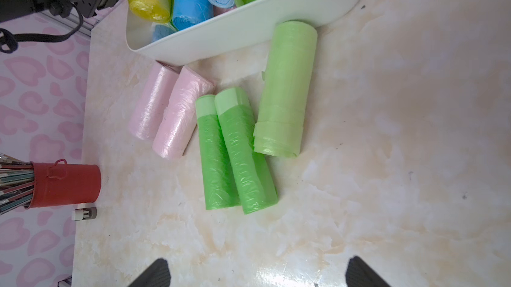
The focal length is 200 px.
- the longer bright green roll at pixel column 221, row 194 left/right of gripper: left
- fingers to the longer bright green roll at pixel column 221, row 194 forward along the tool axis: 0.146 m
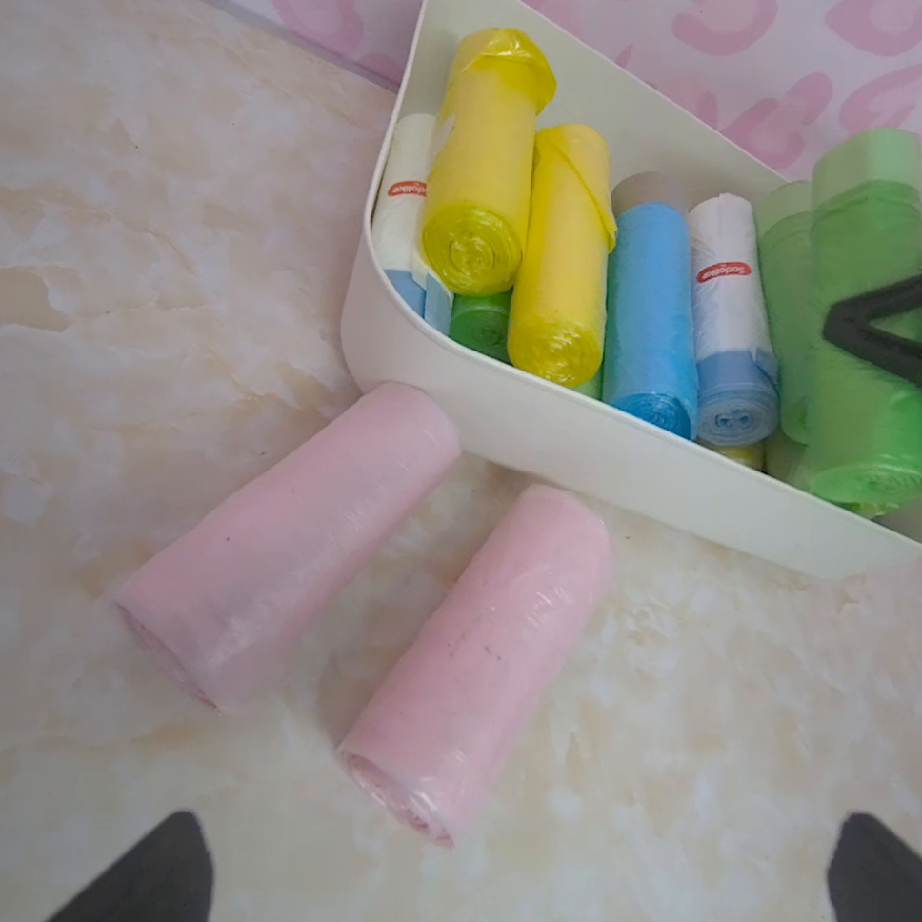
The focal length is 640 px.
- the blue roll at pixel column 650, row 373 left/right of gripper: right
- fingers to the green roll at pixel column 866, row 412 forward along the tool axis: 0.161 m
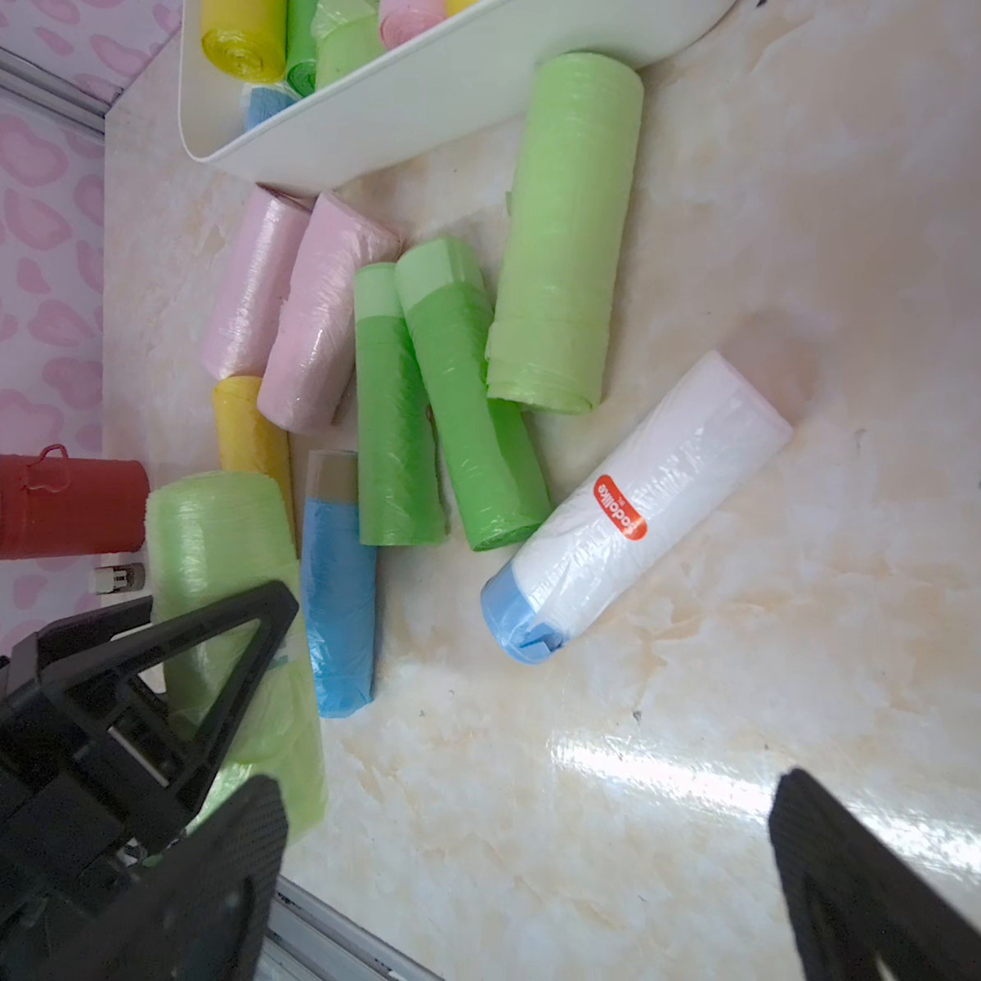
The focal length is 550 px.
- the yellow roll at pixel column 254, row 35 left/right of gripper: left
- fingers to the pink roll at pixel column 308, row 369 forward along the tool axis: 0.275 m
